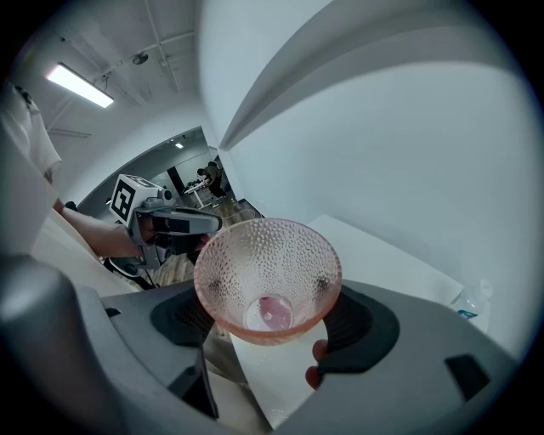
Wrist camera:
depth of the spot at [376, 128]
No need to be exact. Roughly 29cm.
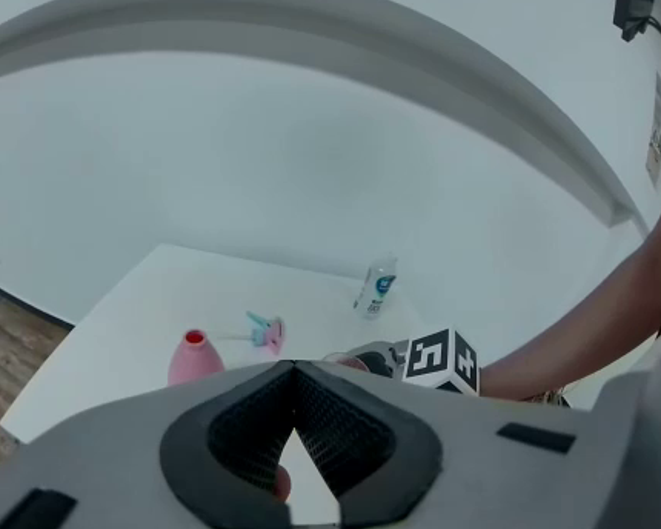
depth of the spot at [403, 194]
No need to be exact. Roughly 69cm.
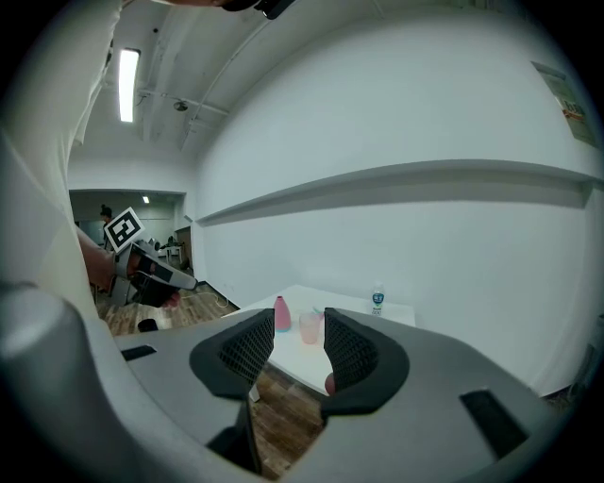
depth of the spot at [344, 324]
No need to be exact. Roughly 9cm.
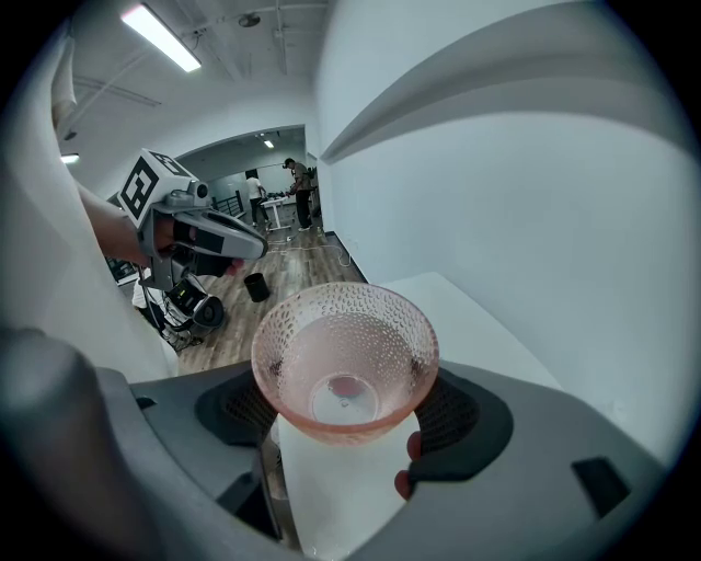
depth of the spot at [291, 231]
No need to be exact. Roughly 383cm.
